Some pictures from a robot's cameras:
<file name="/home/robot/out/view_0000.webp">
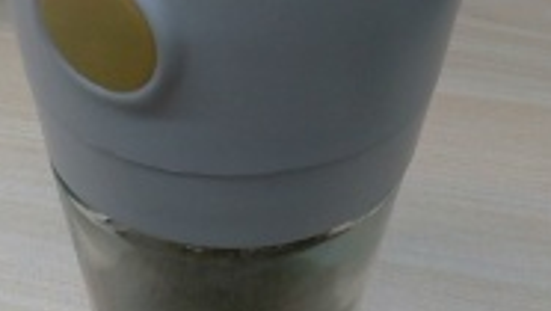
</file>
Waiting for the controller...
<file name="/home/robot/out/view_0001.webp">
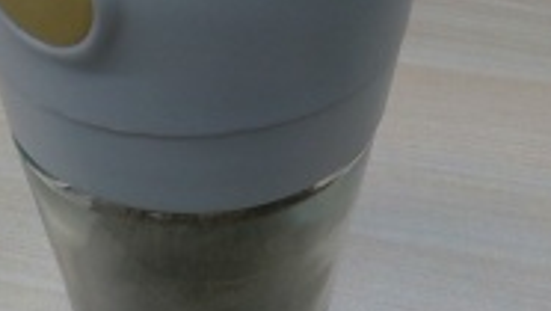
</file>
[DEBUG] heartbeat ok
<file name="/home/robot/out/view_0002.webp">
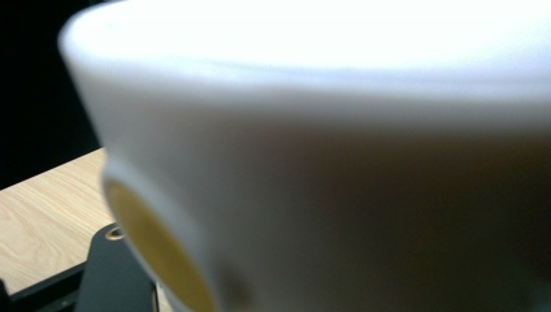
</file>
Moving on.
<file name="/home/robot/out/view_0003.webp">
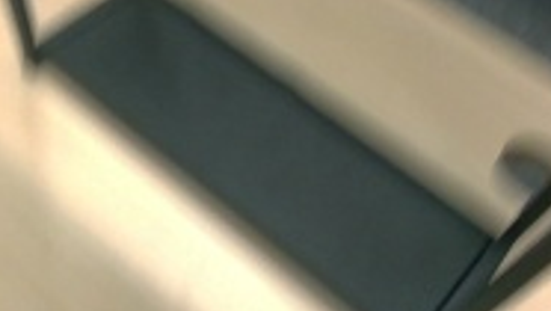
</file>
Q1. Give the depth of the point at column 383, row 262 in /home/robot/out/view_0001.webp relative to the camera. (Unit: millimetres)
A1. 186 mm

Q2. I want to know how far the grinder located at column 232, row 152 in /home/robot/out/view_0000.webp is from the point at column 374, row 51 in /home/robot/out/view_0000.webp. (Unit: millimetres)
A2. 20 mm

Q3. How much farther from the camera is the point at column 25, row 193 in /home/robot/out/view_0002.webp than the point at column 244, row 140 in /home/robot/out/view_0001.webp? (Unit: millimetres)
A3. 344 mm

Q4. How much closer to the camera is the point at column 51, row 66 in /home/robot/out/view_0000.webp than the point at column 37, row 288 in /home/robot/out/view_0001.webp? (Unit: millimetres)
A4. 97 mm

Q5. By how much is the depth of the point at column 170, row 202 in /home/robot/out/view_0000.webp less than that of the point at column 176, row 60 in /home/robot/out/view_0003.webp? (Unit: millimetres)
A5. 372 mm

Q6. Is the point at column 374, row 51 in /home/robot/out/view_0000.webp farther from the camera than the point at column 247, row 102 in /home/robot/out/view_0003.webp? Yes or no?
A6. No

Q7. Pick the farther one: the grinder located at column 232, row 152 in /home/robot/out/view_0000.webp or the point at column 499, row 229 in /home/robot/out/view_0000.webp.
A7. The point at column 499, row 229 in /home/robot/out/view_0000.webp

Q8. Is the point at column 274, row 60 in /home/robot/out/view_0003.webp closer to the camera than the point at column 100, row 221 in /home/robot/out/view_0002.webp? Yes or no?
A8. No

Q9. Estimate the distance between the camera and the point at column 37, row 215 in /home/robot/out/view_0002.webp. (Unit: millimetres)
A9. 386 mm

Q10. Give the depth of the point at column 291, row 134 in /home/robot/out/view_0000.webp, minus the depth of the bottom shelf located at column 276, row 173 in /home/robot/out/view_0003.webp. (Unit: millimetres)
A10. -337 mm

